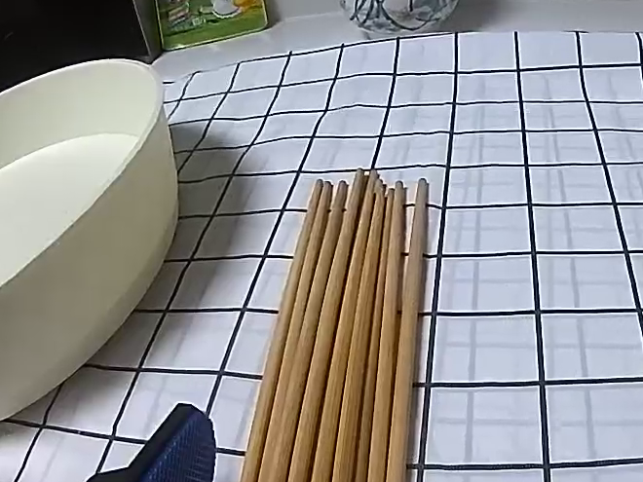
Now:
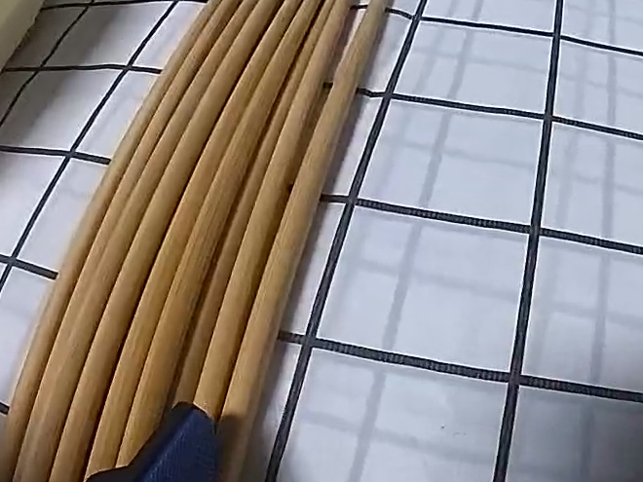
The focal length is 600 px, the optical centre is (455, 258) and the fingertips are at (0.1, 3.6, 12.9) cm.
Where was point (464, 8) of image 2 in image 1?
[471, 197]
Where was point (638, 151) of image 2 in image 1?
[589, 262]
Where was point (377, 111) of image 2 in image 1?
[435, 266]
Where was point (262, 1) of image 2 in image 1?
[347, 209]
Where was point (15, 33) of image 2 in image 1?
[169, 235]
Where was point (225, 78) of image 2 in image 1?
[341, 257]
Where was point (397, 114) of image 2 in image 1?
[447, 265]
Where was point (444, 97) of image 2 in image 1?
[472, 252]
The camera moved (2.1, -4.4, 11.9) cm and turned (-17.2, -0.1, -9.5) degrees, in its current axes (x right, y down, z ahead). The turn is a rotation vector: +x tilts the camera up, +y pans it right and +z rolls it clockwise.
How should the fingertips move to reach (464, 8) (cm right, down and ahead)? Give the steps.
In image 1: (471, 197)
Lens distortion: noticeable, but triangulation still works here
Corrected for the turn = (471, 197) rotated by (17.2, 0.1, 9.5) degrees = (500, 8)
Parallax in x = 500 - 464 = 36 px
Pixels from centre = 500 - 455 = 45 px
Depth = (focal length * move right - pixels from centre * move ahead) / parallax = (600 * 2.1 - 45 * 11.9) / 36 = (1260 - 535.5) / 36 = 724.5 / 36 = 20.1 cm
Right of the camera: about 0.3 cm
Down from the camera: about -9.0 cm
From the fingertips = (right, down, depth) - fingertips = (0.3, -9.0, 20.1) - (0.1, 3.6, 12.9) = (0.2, -12.6, 7.2) cm
Between the fingers? no
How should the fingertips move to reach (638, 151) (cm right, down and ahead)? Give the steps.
In image 1: (589, 262)
Lens distortion: too large to triangulate
Depth: about 16.6 cm
Right of the camera: about 5.3 cm
Down from the camera: about -3.1 cm
From the fingertips = (right, down, depth) - fingertips = (5.3, -3.1, 16.6) - (0.1, 3.6, 12.9) = (5.2, -6.7, 3.7) cm
Between the fingers? no
